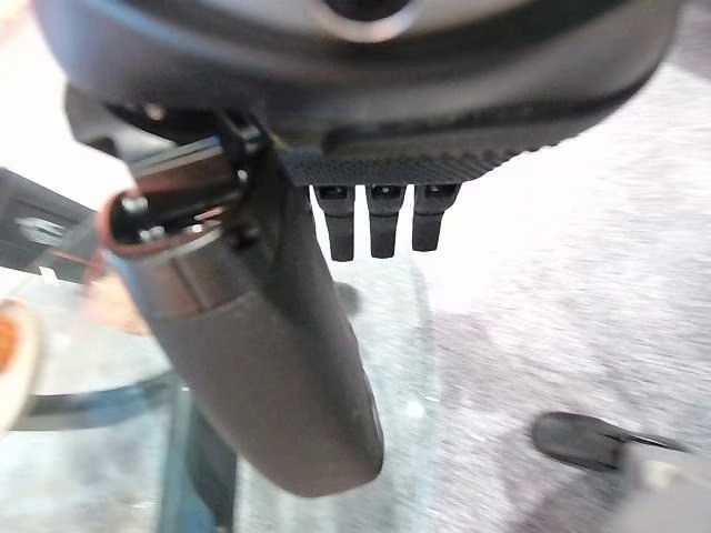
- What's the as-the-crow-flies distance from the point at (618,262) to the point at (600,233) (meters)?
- 0.052 m.
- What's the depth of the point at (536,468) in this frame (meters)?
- 0.488 m.
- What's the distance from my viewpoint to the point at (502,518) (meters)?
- 0.487 m.
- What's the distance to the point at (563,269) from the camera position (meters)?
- 0.539 m.
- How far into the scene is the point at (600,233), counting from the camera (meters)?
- 0.531 m.
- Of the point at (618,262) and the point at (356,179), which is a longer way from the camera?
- The point at (618,262).
